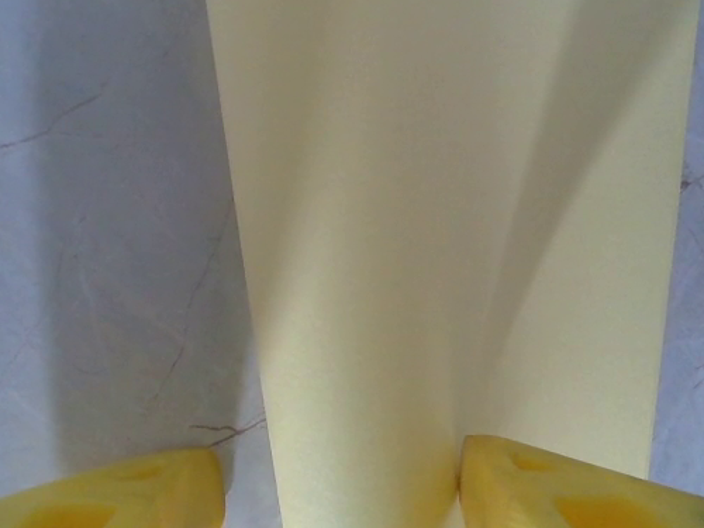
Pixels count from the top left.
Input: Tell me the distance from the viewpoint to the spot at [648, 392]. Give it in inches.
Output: 4.8 in
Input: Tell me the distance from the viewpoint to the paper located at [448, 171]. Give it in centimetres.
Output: 9.0 cm
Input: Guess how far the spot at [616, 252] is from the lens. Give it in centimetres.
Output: 10.8 cm
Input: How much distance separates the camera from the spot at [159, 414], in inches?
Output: 3.3 in
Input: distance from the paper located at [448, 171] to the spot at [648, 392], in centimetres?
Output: 7.3 cm
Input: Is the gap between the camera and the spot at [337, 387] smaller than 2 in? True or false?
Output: False
